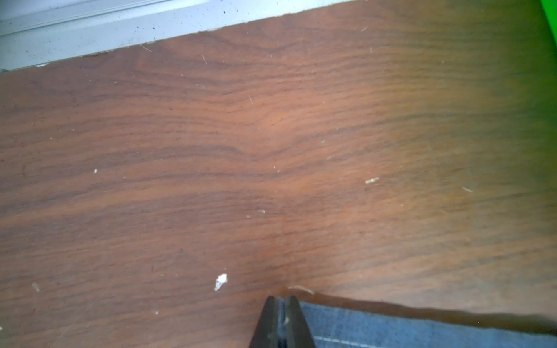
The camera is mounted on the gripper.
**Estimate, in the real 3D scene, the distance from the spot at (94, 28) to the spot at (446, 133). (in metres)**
0.248 meters

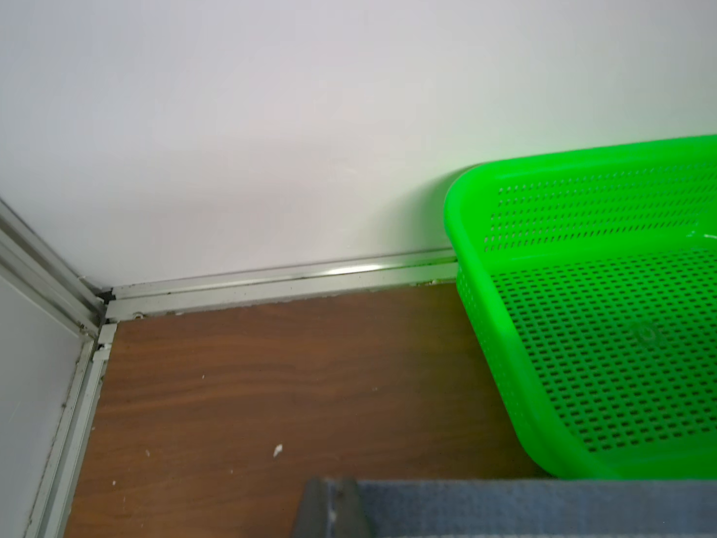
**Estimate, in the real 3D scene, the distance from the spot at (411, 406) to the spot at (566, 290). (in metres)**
0.200 meters

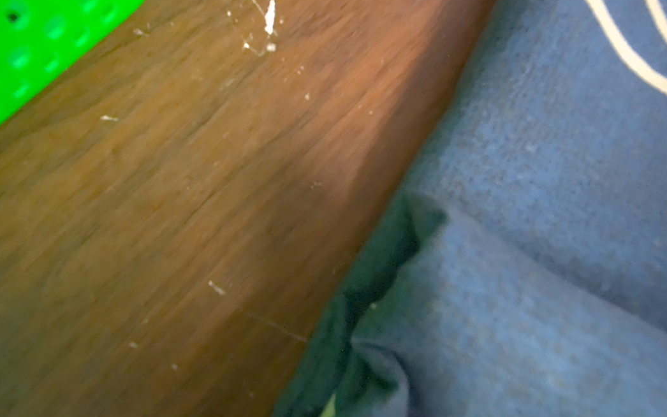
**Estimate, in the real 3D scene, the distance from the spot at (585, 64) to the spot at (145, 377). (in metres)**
0.137 meters

